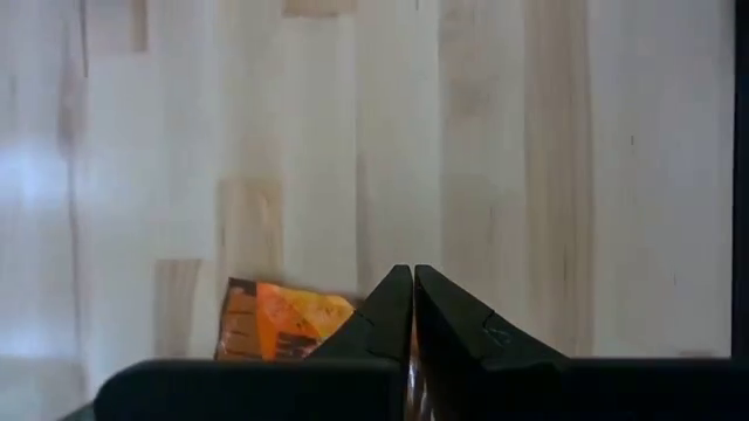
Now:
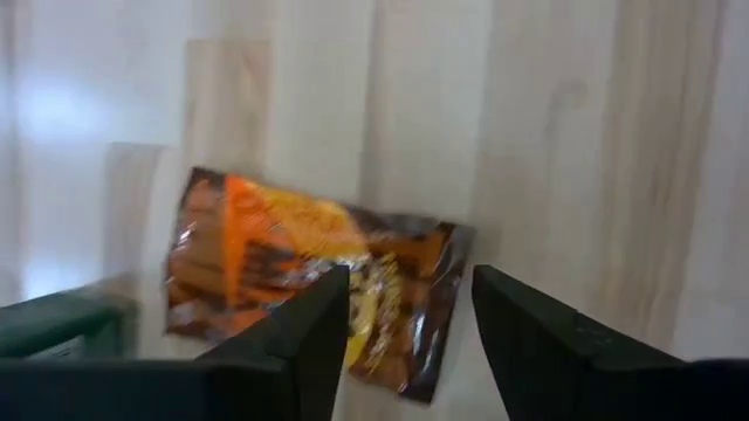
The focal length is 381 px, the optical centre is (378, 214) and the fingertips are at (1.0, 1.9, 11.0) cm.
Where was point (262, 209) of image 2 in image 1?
[286, 307]
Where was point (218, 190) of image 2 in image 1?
[250, 294]
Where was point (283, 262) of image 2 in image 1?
[307, 347]
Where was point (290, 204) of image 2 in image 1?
[307, 301]
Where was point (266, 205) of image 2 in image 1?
[288, 303]
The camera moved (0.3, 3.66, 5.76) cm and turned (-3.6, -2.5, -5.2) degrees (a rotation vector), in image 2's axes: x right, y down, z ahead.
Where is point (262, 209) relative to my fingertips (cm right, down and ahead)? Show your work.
In image 1: (286, 307)
Lens distortion: small
Without the rotation = (286, 307) rotated by (3.6, 2.5, 5.2) degrees = (298, 273)
Shift in y = 273 - 209 = 64 px
Pixels from centre = 273 - 214 = 59 px
Depth = (focal length * move down - pixels from centre * move ahead) / shift = (381 * 3.66 - 59 * 5.76) / 64 = (1394.46 - 339.84) / 64 = 1054.62 / 64 = 16.5 cm
Right of the camera = (x - centre x) * depth / focal length = (262 - 378) * 16.5 / 381 = -5.0 cm
Down from the camera = (y - centre y) * depth / focal length = (209 - 214) * 16.5 / 381 = -0.2 cm
From the fingertips = (right, down, depth) - fingertips = (-5.0, -0.2, 16.5) - (1.0, 1.9, 11.0) = (-6.0, -2.1, 5.5) cm
Is that point where the fingertips would close? no
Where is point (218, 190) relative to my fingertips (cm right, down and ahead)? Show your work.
In image 1: (250, 294)
Lens distortion: small
Without the rotation = (250, 294) rotated by (3.6, 2.5, 5.2) degrees = (264, 258)
Shift in y = 258 - 190 = 68 px
Pixels from centre = 258 - 214 = 44 px
Depth = (focal length * move down - pixels from centre * move ahead) / shift = (381 * 3.66 - 44 * 5.76) / 68 = (1394.46 - 253.44) / 68 = 1141.02 / 68 = 16.8 cm
Right of the camera = (x - centre x) * depth / focal length = (218 - 378) * 16.8 / 381 = -7.1 cm
Down from the camera = (y - centre y) * depth / focal length = (190 - 214) * 16.8 / 381 = -1.1 cm
From the fingertips = (right, down, depth) - fingertips = (-7.1, -1.1, 16.8) - (1.0, 1.9, 11.0) = (-8.1, -3.0, 5.8) cm
Is that point where the fingertips would close? no
